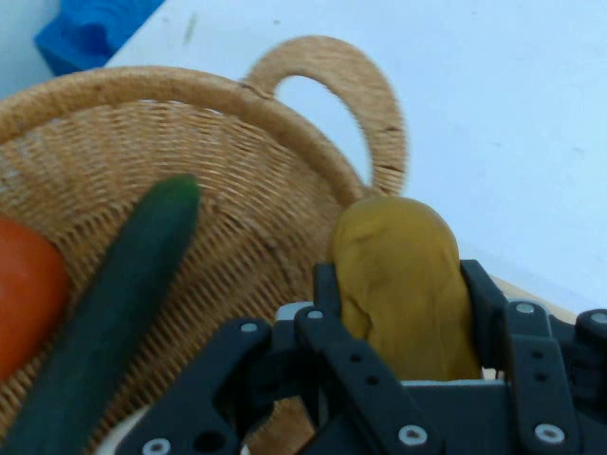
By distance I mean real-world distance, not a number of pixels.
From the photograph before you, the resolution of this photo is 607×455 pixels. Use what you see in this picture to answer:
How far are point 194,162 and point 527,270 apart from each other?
217mm

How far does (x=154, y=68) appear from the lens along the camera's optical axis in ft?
1.03

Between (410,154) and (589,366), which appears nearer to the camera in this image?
(589,366)

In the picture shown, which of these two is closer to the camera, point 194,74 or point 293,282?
point 194,74

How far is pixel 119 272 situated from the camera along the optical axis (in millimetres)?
303

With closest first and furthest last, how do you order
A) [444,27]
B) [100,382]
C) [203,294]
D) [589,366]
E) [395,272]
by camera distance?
1. [589,366]
2. [395,272]
3. [100,382]
4. [203,294]
5. [444,27]

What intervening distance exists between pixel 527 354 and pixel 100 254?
290mm

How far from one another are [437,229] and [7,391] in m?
0.26

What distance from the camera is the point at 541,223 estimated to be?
1.223ft

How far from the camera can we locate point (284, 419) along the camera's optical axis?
0.31m

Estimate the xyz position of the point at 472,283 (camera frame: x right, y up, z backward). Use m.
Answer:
(0.049, -0.017, -0.168)

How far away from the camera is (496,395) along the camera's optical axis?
0.11 meters

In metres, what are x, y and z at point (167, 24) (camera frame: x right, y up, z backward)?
(-0.100, 0.149, -0.423)

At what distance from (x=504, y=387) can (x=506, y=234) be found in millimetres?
271

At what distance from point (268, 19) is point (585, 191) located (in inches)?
9.96

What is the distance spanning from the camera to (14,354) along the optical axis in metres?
0.29

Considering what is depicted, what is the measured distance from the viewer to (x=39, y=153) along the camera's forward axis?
327 millimetres

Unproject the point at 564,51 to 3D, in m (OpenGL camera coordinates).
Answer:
(0.190, 0.128, -0.423)

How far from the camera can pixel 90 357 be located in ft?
0.93

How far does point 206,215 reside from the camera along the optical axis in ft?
1.17

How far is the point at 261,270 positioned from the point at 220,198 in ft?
0.17

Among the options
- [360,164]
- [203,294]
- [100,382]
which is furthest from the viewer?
[360,164]

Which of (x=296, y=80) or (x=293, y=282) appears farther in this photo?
(x=296, y=80)
